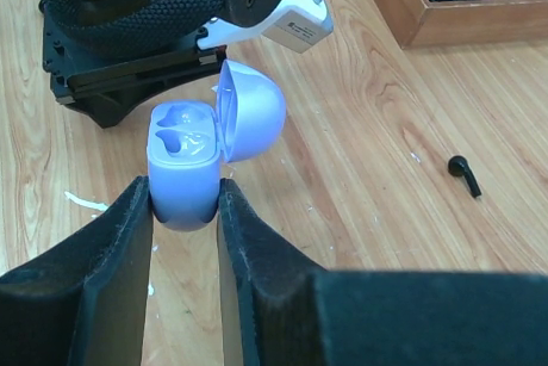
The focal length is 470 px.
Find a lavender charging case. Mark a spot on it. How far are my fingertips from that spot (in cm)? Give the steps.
Where the fingertips would meet: pixel (185, 190), depth ~ 14.9 cm
Lavender charging case: pixel (194, 137), depth ~ 12.9 cm
Ahead = object depth - fingertip depth = 12.9 - 14.9 = -2.0 cm
Right of the fingertips ~ 0.3 cm
Down from the fingertips ~ -1.7 cm
Total distance = sqrt(ahead**2 + right**2 + down**2) = sqrt((-2.0)**2 + 0.3**2 + (-1.7)**2) = 2.6 cm
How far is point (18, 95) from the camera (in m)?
0.35
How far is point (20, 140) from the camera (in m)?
0.33
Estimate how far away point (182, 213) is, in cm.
12.6
